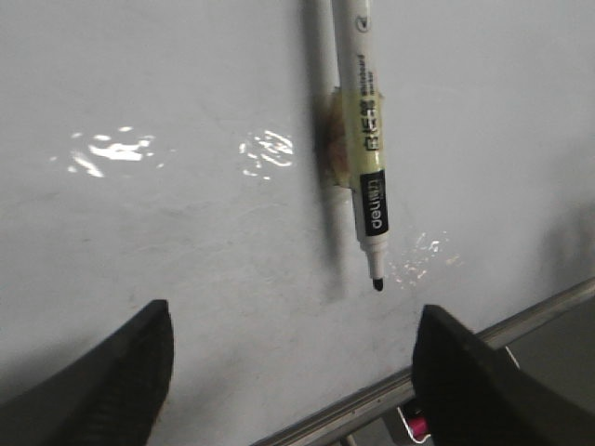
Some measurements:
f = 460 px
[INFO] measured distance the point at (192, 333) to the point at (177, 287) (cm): 1.9
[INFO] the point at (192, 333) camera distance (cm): 17.0
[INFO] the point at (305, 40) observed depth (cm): 17.9
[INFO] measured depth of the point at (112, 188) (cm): 15.0
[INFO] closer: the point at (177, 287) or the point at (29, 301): point at (29, 301)
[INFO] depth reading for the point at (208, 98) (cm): 16.2
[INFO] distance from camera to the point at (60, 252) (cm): 14.3
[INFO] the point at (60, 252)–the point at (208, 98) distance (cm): 6.9
